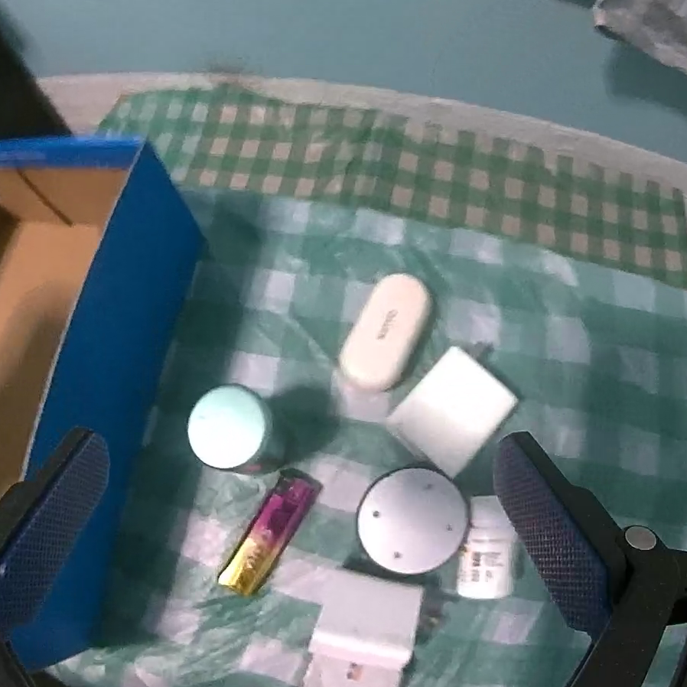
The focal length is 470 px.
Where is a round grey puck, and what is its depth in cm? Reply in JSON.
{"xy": [412, 519], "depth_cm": 22.1}
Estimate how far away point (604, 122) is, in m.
0.61
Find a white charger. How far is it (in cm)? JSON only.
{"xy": [366, 614], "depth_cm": 19.8}
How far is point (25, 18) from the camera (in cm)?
73.3
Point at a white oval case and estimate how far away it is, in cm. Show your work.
Location: (385, 333)
Edges: (358, 389), (414, 276)
Span in pixels = sqrt((414 - 358)^2 + (389 - 276)^2) = 126 px
True span: about 7.4 cm
Distance = focal length * true span / span in pixels = 470 * 7.4 / 126 = 27.6 cm
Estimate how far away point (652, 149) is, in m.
0.61
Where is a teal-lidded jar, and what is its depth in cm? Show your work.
Location: (232, 426)
Edges: (187, 428), (275, 428)
Span in pixels = 275 - 187 = 88 px
True span: about 4.3 cm
Distance = focal length * true span / span in pixels = 470 * 4.3 / 88 = 23.0 cm
